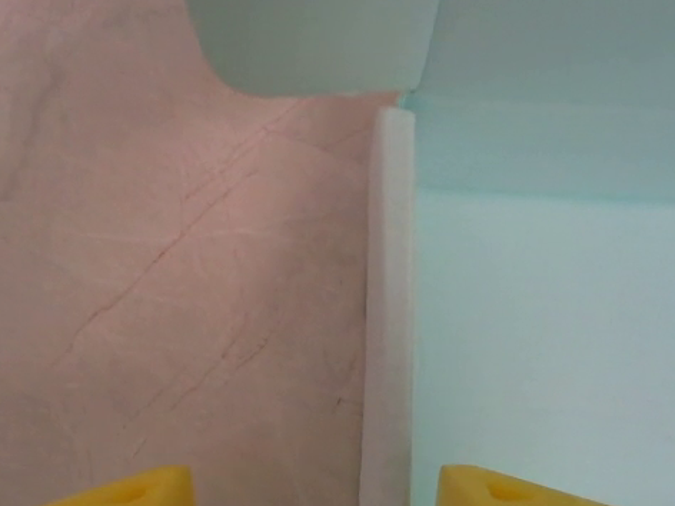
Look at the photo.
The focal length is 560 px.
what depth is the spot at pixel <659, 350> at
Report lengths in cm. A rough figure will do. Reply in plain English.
From the lens, the spot at pixel <659, 350> is about 14 cm away.
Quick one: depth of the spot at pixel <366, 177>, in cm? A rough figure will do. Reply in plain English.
From the viewpoint of this photo, the spot at pixel <366, 177> is 15 cm away.
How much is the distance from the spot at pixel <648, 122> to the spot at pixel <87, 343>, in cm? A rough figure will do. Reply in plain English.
A string stretched from the spot at pixel <648, 122> to the spot at pixel <87, 343> would measure 14 cm.
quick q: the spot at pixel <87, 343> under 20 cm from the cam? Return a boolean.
true
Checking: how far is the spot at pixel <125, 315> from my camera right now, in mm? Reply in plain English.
The spot at pixel <125, 315> sits 143 mm from the camera.
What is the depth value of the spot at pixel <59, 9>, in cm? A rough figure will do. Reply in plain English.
The z-distance from the camera to the spot at pixel <59, 9> is 17 cm.
